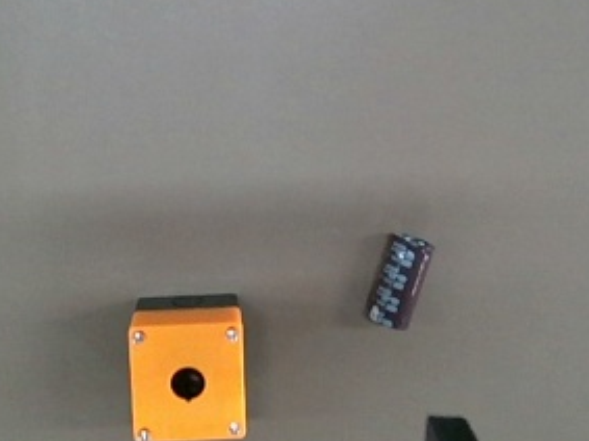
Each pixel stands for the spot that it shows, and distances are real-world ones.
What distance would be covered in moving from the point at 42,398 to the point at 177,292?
4.87 inches

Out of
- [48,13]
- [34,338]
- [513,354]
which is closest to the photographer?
[48,13]

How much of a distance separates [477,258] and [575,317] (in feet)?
0.287

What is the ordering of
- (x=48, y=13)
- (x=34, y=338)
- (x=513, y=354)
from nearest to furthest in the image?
(x=48, y=13), (x=34, y=338), (x=513, y=354)

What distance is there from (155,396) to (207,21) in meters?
0.248

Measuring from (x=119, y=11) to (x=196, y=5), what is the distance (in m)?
0.052

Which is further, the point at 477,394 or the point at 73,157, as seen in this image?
the point at 477,394

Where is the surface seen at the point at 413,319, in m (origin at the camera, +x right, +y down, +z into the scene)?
(0.085, 0.070, 0.596)

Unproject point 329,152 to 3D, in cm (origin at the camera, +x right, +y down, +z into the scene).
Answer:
(2.4, -4.8, 56.3)

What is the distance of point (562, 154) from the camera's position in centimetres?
58.2

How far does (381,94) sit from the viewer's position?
558 mm

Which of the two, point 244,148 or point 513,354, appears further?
point 513,354

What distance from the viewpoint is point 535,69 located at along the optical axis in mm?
566

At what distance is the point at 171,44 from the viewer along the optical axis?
21.03 inches

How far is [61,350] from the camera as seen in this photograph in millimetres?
572

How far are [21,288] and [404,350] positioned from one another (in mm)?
277

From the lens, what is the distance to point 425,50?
555mm

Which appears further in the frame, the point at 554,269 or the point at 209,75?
the point at 554,269

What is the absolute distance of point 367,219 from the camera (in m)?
0.576

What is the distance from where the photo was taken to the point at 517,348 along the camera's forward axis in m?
0.609

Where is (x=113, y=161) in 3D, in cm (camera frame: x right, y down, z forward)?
(-12.5, -4.1, 54.7)

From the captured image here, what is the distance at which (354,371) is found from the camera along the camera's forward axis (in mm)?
599

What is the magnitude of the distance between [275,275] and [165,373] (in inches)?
4.22
